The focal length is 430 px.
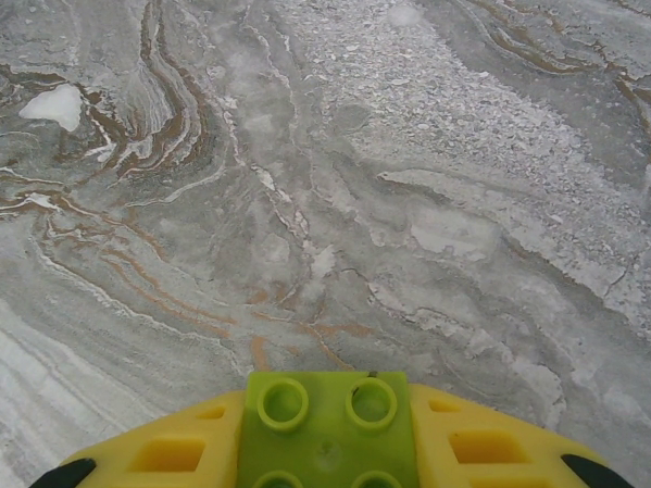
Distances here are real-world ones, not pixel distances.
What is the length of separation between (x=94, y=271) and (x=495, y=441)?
0.340 ft

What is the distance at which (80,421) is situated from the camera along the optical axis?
0.316 feet

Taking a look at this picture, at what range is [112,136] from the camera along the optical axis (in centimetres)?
13.4

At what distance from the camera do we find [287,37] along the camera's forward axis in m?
0.15

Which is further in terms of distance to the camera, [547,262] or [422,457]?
[547,262]

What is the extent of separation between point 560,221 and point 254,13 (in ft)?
0.42

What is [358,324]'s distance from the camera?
0.11m

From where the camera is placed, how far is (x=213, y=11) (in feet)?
0.53

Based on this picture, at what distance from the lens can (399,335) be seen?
106 millimetres

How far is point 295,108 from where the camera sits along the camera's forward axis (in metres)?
0.14

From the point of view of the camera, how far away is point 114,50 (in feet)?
0.50

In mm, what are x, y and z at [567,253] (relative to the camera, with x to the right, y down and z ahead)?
(67, 3, 117)

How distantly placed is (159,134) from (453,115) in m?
0.10

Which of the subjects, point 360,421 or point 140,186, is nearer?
point 360,421

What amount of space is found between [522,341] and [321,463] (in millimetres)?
61

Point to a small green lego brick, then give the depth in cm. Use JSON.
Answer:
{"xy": [325, 447], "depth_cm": 7.4}

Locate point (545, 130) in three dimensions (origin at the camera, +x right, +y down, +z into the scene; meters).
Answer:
(0.070, -0.036, 0.136)

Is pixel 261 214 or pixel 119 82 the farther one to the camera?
pixel 119 82
